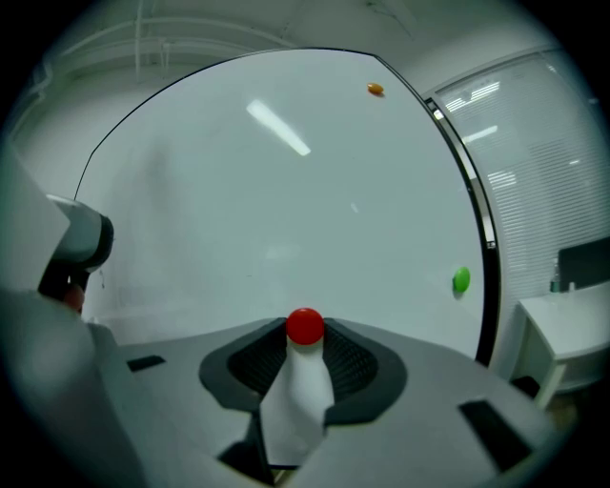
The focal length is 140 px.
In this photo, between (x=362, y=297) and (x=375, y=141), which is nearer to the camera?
(x=362, y=297)

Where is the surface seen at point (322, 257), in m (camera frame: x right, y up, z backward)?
(0.014, -0.011, -0.121)

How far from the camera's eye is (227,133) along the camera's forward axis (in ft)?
0.454

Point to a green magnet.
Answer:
(461,279)

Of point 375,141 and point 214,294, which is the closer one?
point 214,294

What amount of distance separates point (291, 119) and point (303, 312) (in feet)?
0.681

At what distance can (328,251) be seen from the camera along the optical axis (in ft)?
0.398

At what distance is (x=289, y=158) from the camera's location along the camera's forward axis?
0.437 ft

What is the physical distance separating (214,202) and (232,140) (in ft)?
0.269

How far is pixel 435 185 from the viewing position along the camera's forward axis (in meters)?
0.132

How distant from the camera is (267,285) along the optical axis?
0.117 m

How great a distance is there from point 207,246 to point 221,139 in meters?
0.132

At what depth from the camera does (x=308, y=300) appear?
0.116 m

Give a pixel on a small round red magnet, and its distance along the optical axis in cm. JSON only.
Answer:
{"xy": [305, 328], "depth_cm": 10.1}

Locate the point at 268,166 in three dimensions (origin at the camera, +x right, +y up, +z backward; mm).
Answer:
(-38, 80, -132)

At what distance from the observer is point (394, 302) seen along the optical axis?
115 mm

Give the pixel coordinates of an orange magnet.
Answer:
(376, 90)

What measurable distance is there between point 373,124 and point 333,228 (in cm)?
15.4

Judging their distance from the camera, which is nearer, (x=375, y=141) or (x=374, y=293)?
(x=374, y=293)

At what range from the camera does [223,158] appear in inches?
5.25
